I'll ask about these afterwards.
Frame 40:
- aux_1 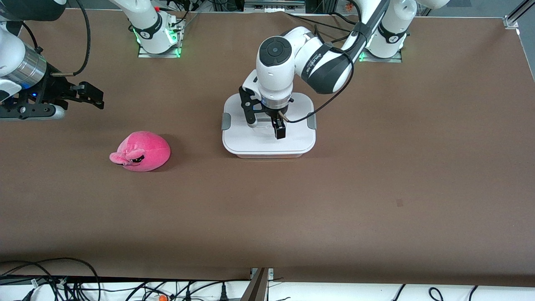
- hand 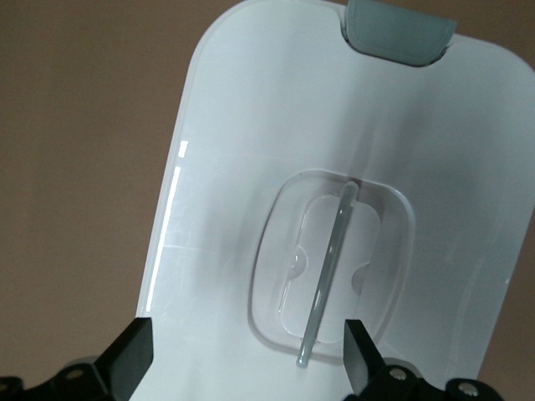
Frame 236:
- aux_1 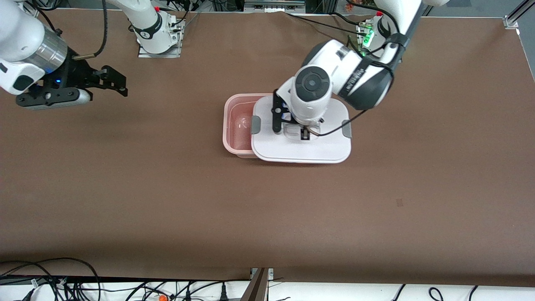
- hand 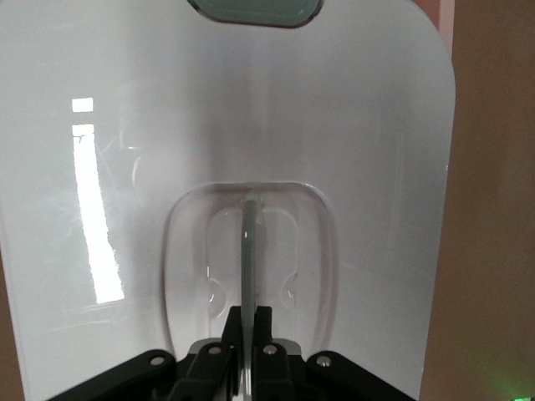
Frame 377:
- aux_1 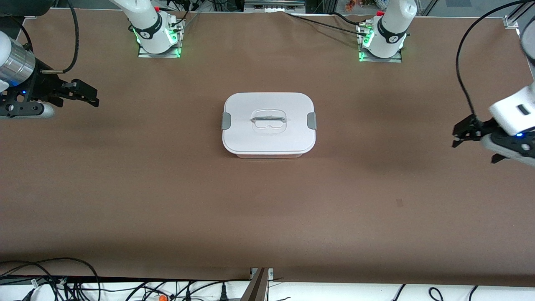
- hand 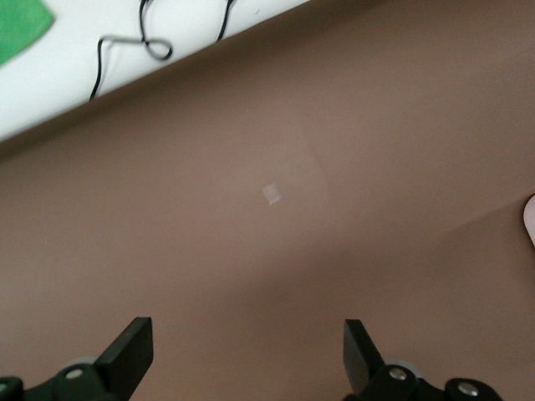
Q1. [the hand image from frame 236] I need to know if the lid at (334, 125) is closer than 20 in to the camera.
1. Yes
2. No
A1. 1

